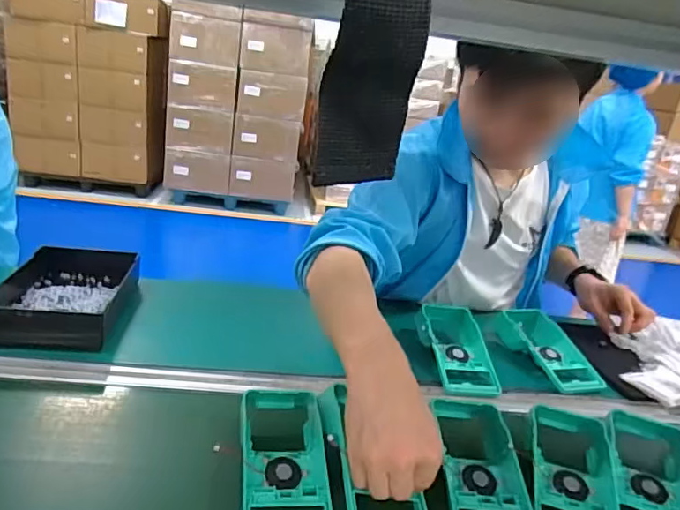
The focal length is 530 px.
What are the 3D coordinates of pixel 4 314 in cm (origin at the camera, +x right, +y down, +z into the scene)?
(-41.9, 7.4, 64.7)

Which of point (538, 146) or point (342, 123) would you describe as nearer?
point (342, 123)

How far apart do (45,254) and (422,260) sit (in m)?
0.614

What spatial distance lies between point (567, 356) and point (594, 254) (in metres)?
2.086

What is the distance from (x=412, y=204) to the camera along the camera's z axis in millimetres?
782

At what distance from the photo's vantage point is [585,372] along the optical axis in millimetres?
799

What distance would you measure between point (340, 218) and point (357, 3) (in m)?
0.565

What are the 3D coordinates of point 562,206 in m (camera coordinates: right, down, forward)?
(0.402, -0.087, 0.976)

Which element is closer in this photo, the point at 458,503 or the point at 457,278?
the point at 458,503

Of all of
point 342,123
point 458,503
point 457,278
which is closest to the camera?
point 342,123

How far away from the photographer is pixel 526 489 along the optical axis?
0.531 m

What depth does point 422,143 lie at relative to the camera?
81.9 centimetres

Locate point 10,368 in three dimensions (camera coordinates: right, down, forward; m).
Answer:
(-0.402, 0.138, 0.632)

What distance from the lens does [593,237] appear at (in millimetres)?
2683

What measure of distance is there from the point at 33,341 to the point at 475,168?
0.692 metres

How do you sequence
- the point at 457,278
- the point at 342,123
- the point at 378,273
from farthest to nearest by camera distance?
the point at 457,278 > the point at 378,273 > the point at 342,123

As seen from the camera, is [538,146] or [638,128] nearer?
[538,146]

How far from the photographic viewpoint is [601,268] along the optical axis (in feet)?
8.829

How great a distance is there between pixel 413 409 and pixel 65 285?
0.638 m

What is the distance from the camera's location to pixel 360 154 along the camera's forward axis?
16.2 cm

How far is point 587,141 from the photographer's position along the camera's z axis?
3.002ft

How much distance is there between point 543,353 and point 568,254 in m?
0.323

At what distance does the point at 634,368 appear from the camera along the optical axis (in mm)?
850
